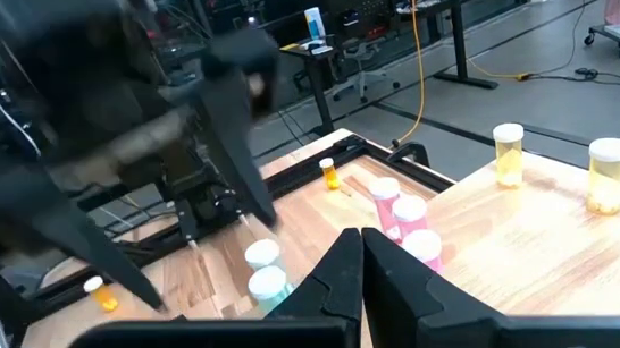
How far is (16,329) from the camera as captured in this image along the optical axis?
65.8cm

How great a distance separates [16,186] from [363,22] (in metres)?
2.54

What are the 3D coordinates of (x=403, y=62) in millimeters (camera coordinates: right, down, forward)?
(1080, -1280, 4196)

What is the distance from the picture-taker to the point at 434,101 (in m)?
3.13

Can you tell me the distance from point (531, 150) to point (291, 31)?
2.54m

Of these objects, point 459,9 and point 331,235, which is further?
point 459,9

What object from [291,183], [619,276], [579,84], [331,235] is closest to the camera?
[619,276]

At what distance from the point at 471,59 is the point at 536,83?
3.067ft

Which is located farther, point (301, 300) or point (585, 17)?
point (585, 17)

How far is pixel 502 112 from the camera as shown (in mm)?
2588

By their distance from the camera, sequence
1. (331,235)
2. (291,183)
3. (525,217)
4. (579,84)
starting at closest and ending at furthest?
(525,217)
(331,235)
(291,183)
(579,84)

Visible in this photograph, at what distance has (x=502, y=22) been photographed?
4384mm

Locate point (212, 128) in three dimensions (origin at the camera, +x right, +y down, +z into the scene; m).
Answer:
(-0.050, -0.023, 0.192)

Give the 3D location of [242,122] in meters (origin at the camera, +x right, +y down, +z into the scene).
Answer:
(-0.037, -0.028, 0.206)

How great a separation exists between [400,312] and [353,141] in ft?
2.69

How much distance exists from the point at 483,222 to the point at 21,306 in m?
0.76

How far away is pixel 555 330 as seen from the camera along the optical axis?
33 mm

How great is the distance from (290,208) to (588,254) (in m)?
0.53

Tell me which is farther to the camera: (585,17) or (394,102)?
(585,17)

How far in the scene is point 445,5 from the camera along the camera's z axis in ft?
8.77

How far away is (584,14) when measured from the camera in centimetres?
381.6

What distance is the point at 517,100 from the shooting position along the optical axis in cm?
269.2

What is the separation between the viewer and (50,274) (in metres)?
0.78
